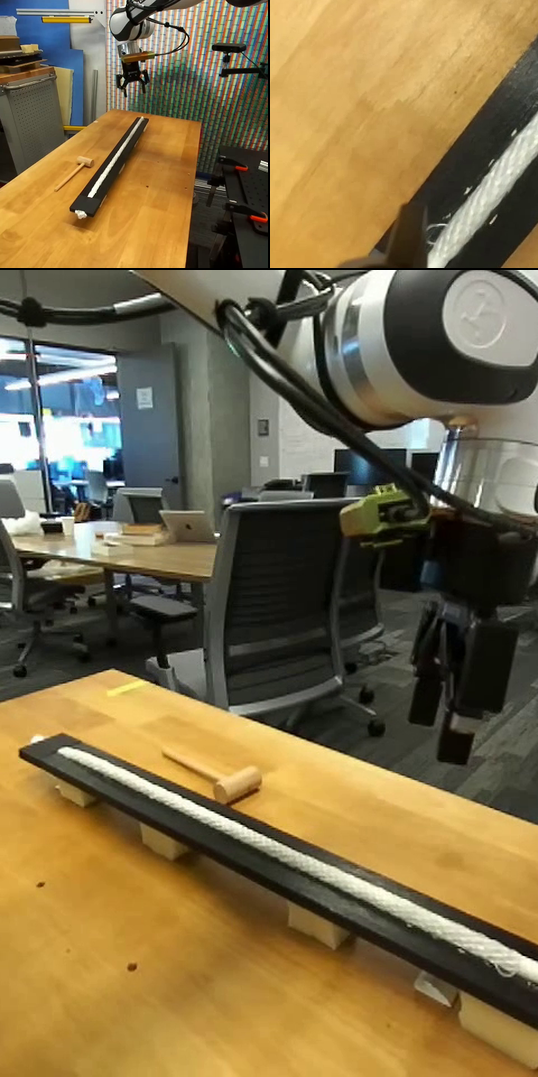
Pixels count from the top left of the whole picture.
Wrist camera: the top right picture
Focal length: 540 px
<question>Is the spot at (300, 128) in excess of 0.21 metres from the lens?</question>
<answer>Yes.</answer>
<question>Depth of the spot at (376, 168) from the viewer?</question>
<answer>Its depth is about 38.7 centimetres.</answer>
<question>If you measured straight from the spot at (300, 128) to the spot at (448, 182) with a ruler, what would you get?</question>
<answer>They're about 13.2 centimetres apart.</answer>
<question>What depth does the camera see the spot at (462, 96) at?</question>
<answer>The spot at (462, 96) sits about 36.7 centimetres away.</answer>
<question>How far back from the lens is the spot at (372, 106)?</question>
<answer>38.3 centimetres or so.</answer>
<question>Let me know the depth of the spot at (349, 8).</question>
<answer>It's roughly 38.0 centimetres from the lens.</answer>
